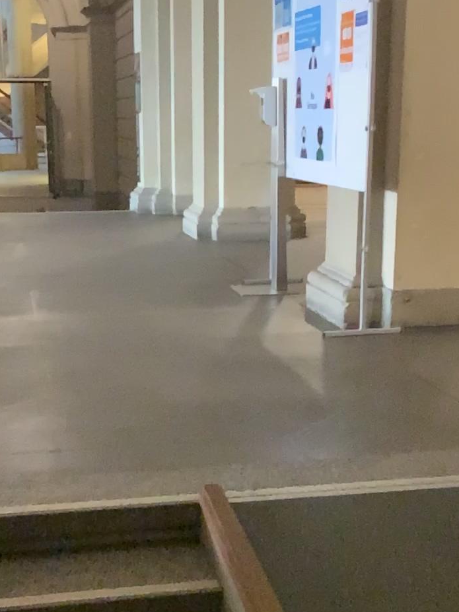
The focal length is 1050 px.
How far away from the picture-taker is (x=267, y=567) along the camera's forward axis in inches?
106

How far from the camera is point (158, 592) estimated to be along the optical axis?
2791 millimetres

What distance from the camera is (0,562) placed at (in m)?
2.92

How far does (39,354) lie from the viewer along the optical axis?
4856 millimetres

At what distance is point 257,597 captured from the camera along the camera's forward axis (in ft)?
8.15

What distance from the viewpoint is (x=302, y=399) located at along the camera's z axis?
417 cm

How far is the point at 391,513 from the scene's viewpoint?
9.98ft

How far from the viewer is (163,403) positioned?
408cm

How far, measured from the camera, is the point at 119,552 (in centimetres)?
301
